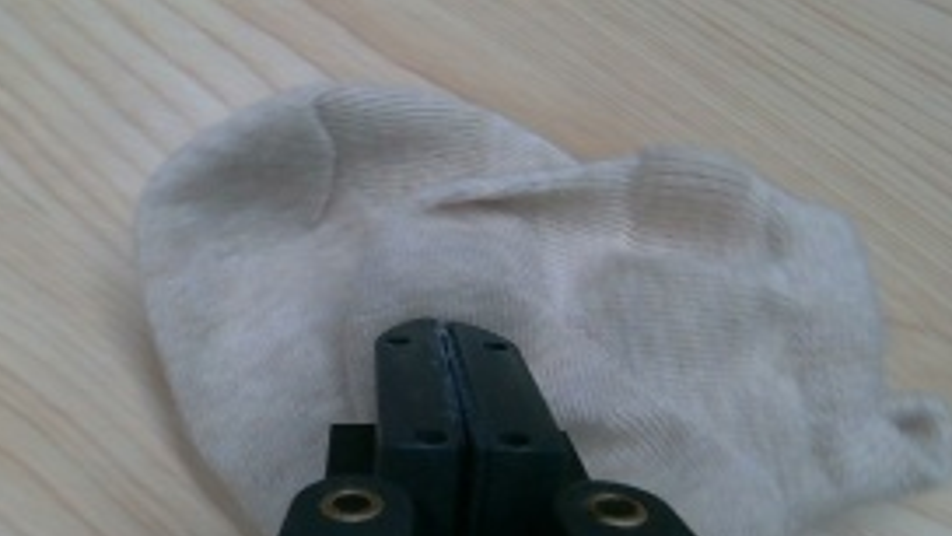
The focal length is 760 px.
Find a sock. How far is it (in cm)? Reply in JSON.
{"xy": [365, 211], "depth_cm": 11.2}
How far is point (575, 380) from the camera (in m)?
0.10
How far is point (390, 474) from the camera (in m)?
0.07
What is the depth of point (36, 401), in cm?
11.0
